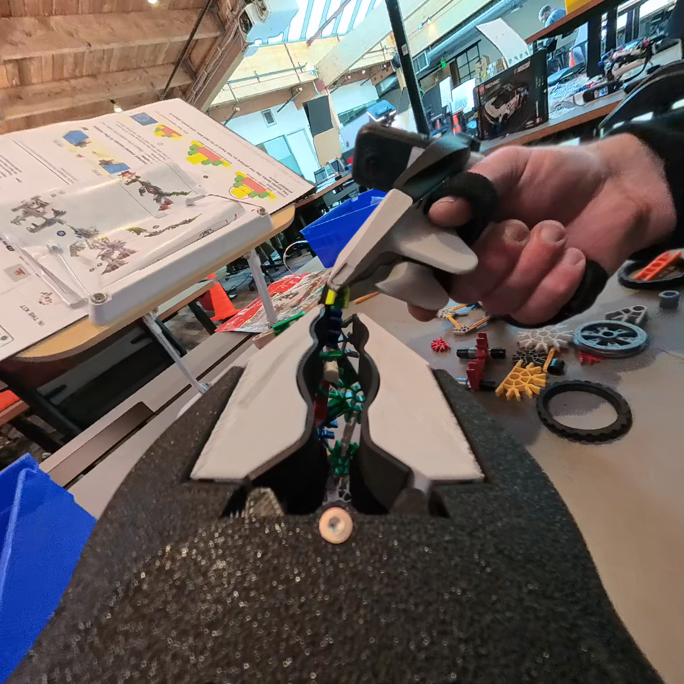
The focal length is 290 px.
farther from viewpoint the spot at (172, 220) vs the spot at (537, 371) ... The spot at (172, 220)
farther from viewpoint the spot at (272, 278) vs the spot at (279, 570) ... The spot at (272, 278)
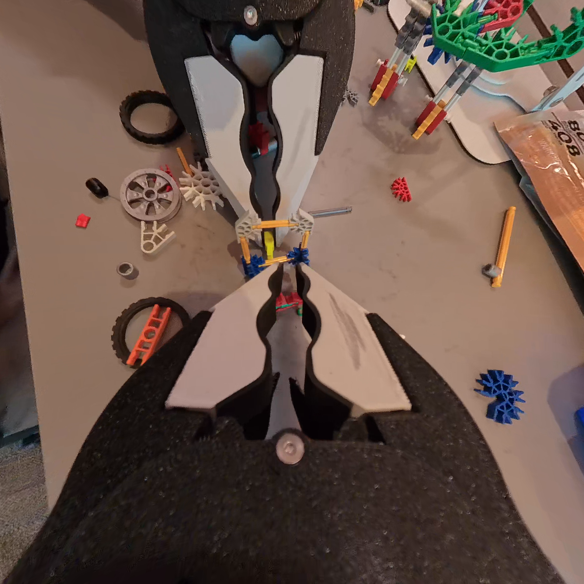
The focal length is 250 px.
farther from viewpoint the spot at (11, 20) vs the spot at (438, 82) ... The spot at (438, 82)
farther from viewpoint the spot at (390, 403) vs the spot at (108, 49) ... The spot at (108, 49)
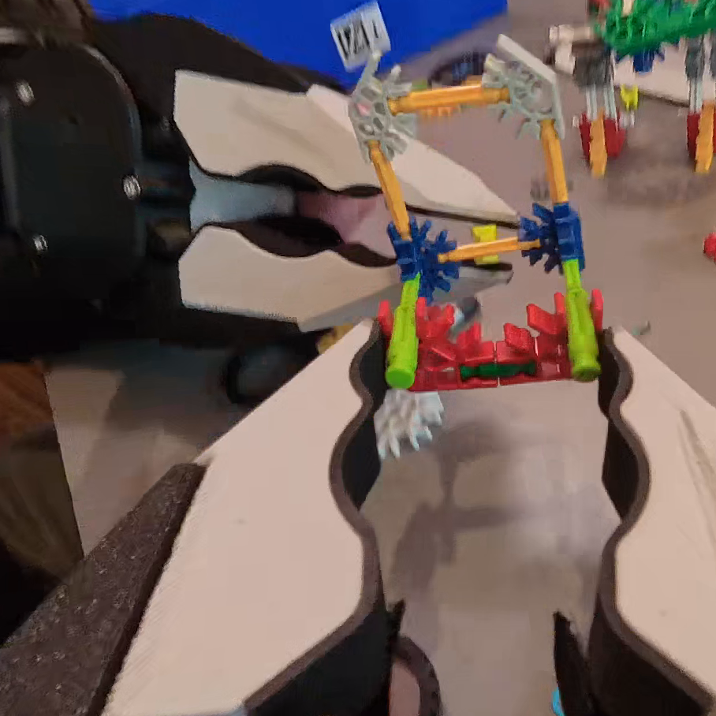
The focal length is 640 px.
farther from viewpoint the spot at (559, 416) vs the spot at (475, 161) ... The spot at (475, 161)
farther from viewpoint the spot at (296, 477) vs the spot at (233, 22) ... The spot at (233, 22)
